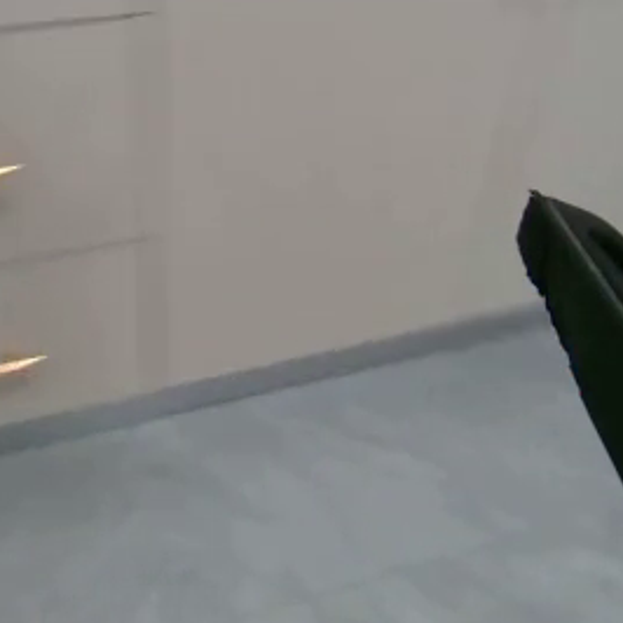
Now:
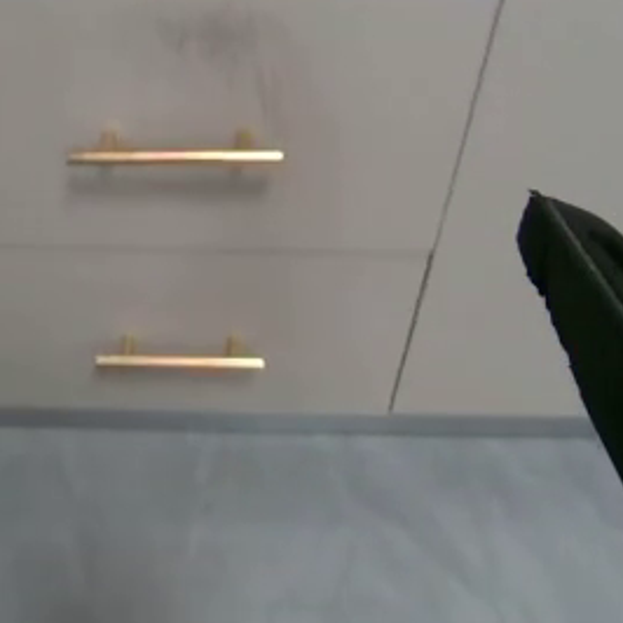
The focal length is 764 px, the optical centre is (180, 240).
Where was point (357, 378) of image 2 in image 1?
[121, 361]
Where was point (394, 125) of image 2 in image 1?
[92, 134]
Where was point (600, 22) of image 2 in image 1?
[217, 34]
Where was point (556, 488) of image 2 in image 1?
[302, 417]
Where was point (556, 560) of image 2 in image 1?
[311, 471]
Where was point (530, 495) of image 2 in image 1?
[284, 427]
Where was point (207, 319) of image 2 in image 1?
out of view
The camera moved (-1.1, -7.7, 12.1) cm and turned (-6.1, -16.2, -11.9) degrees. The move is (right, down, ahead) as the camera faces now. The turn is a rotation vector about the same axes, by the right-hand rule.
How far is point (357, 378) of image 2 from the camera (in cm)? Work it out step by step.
Match in image 1: (121, 361)
Lens distortion: small
With the camera's turn undone = (121, 361) rotated by (6.1, 16.2, 11.9) degrees = (322, 288)
Parallax in y = 288 - 378 = -90 px
Pixels from centre = 288 - 240 = 48 px
Depth = (focal length · move down - pixels from centre · move ahead) / parallax = (764 · (-7.7) - 48 · 12.1) / (-90) = (-5882.8 - 580.8) / (-90) = -6463.6 / (-90) = 71.8 cm
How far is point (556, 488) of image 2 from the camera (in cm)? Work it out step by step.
Match in image 1: (302, 417)
Lens distortion: small
With the camera's turn undone = (302, 417) rotated by (6.1, 16.2, 11.9) degrees = (499, 390)
Parallax in y = 390 - 488 = -98 px
Pixels from centre = 390 - 240 = 150 px
Depth = (focal length · move down - pixels from centre · move ahead) / parallax = (764 · (-7.7) - 150 · 12.1) / (-98) = (-5882.8 - 1815) / (-98) = -7697.8 / (-98) = 78.5 cm
